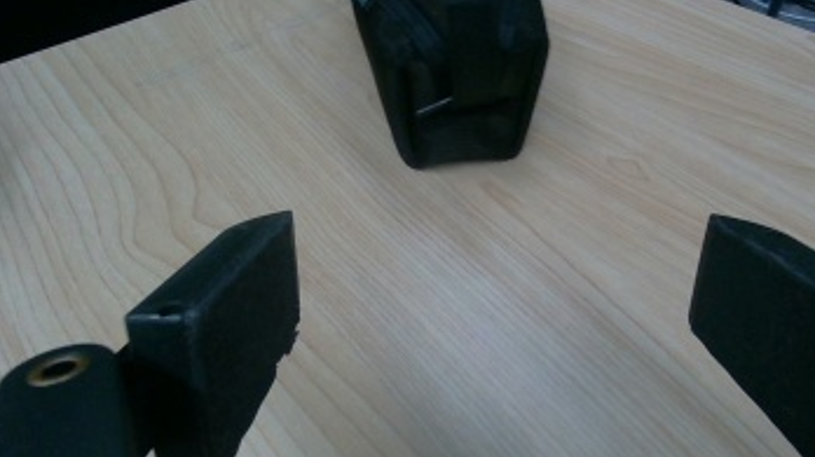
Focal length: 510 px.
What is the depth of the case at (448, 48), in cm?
20.2
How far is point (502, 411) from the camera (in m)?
0.16
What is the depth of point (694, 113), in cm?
26.6
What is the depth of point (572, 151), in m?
0.25
